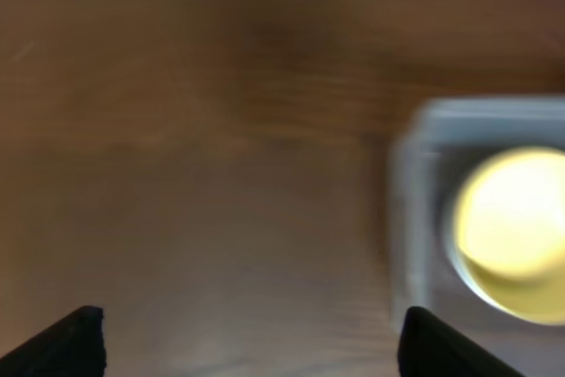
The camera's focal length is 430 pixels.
Prompt: Is the yellow bowl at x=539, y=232 less than 40 centimeters away from the gripper tips or not?
(a) No (b) Yes
Response: b

